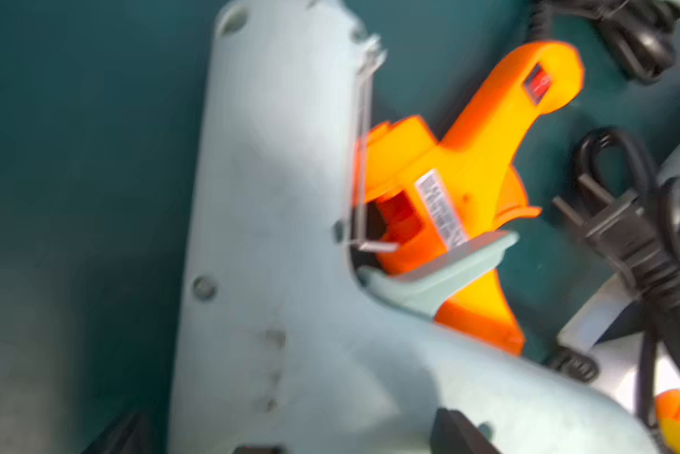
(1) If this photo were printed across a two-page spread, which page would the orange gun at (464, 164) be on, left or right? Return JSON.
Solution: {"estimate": "right"}
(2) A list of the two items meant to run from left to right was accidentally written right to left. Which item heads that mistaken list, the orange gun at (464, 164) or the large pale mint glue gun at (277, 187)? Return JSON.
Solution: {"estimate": "the orange gun"}
